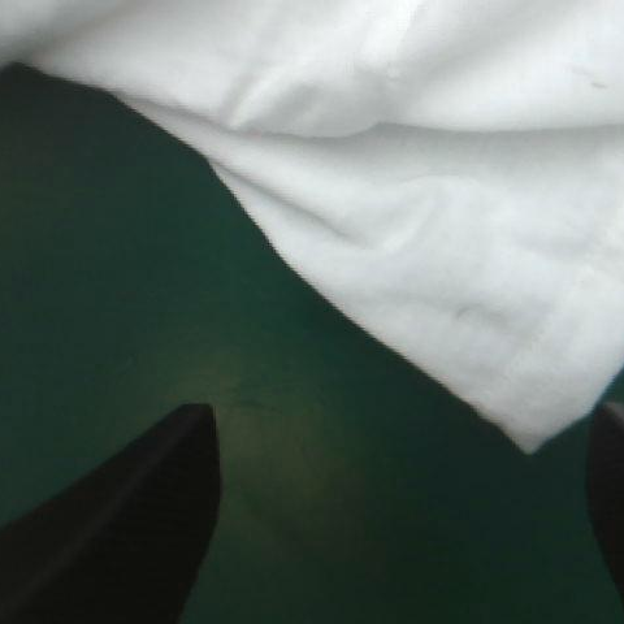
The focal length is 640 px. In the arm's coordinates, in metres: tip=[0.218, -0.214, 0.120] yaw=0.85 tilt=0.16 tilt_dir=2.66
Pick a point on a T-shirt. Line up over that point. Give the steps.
T-shirt: at (512, 326)
Where the gripper would land: (413, 378)
Gap right in the picture ≈ 0.022 m
Gap up in the picture ≈ 0.016 m
Picture right, in the arm's axes = (cos(yaw), sin(yaw)) = (cos(0.85), sin(0.85)) = (0.660, 0.751)
Picture up, in the arm's axes = (-sin(yaw), cos(yaw)) = (-0.751, 0.660)
Move = gap right · picture right + gap up · picture up = 0.022 · (0.660, 0.751) + 0.016 · (-0.751, 0.660) = (0.003, 0.027) m
New position = tip + move = (0.218, -0.214) + (0.003, 0.027) = (0.221, -0.187) m
Distance to move = √(0.003² + 0.027²) = 0.027 m
Lined up before the move (within 0.02 m)? 0.027 ≥ 0.02, so no
